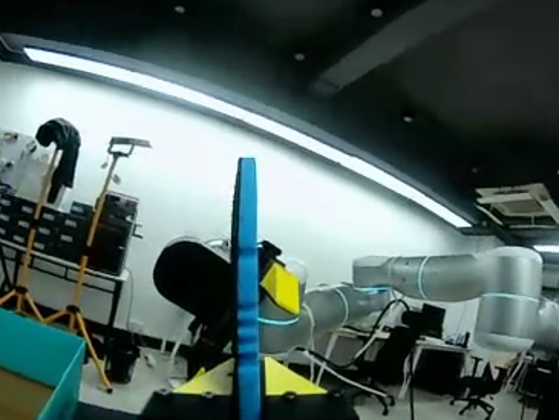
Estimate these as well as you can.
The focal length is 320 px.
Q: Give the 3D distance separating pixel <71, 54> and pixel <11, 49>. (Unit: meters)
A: 1.07 m.
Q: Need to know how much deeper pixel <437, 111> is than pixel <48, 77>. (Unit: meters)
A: 0.75 m.
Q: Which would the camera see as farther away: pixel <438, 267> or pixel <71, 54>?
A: Pixel <71, 54>.
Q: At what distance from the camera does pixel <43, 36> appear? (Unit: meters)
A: 2.32 m.
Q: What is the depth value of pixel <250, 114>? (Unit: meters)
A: 3.06 m.
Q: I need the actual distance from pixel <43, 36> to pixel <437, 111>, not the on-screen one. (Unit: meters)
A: 4.42 m.
